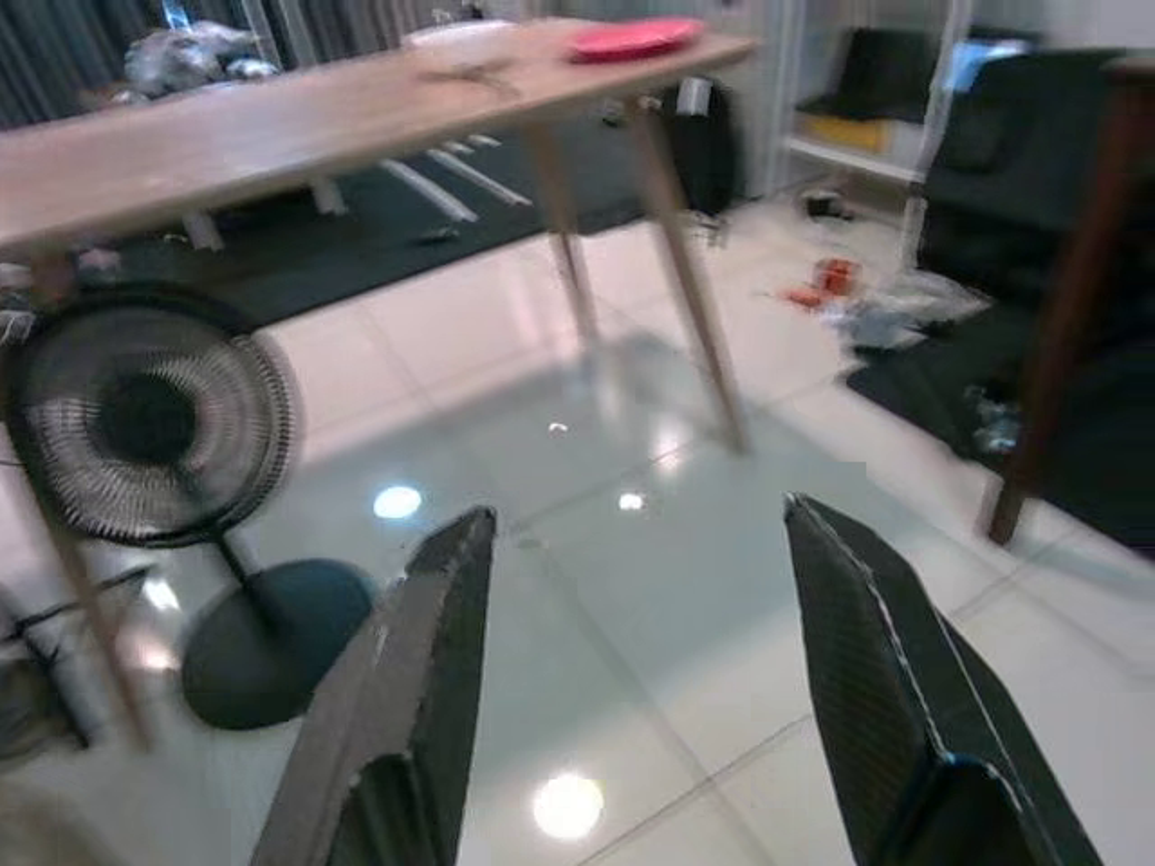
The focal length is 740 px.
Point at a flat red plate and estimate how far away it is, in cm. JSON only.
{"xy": [632, 36], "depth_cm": 95.7}
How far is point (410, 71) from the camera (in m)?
1.046
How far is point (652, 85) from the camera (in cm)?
86.5
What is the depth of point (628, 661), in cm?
97.2
